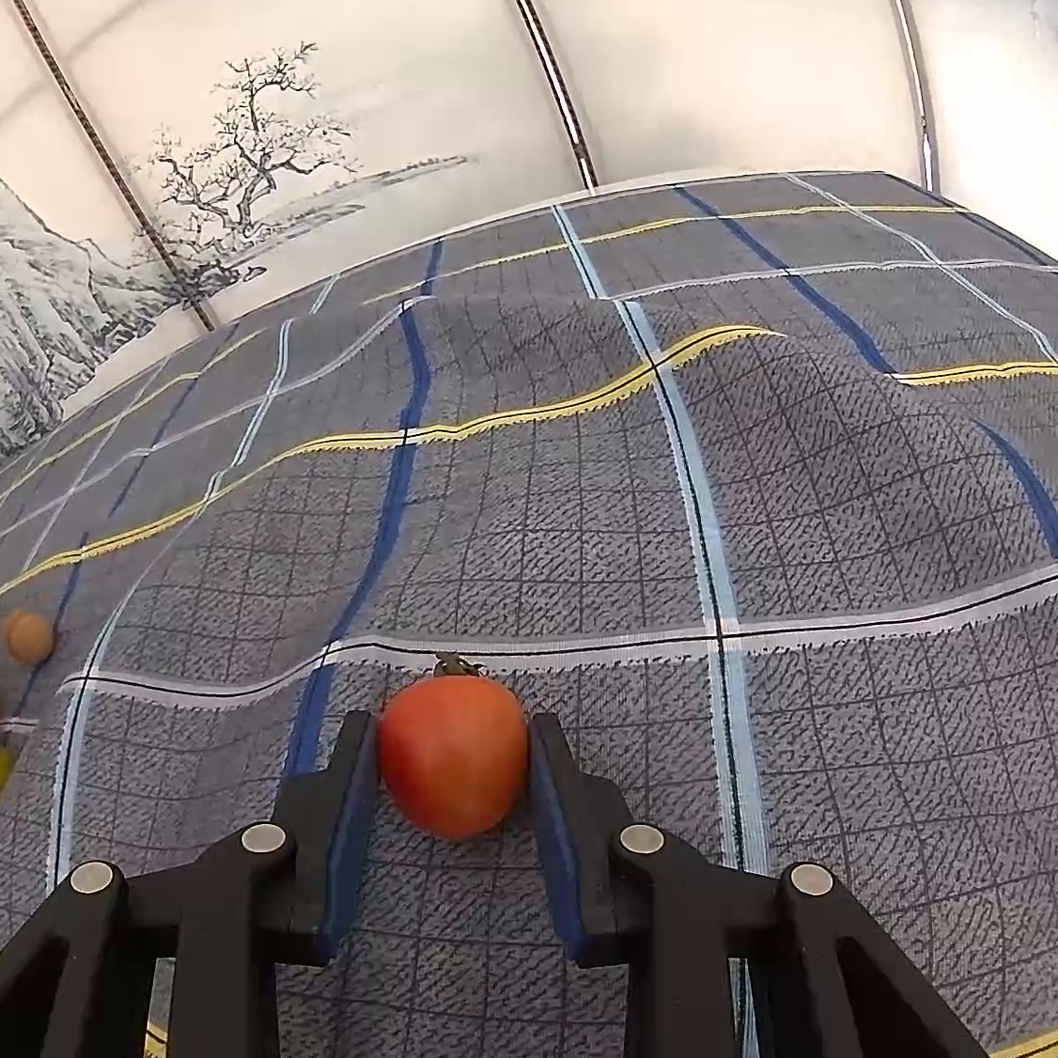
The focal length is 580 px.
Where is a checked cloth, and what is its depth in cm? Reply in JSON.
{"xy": [822, 505], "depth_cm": 13.3}
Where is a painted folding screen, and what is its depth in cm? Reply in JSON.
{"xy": [258, 130], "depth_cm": 46.7}
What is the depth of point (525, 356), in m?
0.229
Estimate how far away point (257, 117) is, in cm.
45.5
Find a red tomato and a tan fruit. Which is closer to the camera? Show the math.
Red tomato: pixel (451, 764), depth ≈ 10.4 cm
Tan fruit: pixel (28, 637), depth ≈ 23.4 cm
Compare the depths: 10.4 < 23.4
Closer to the camera: red tomato
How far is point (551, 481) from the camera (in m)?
0.182
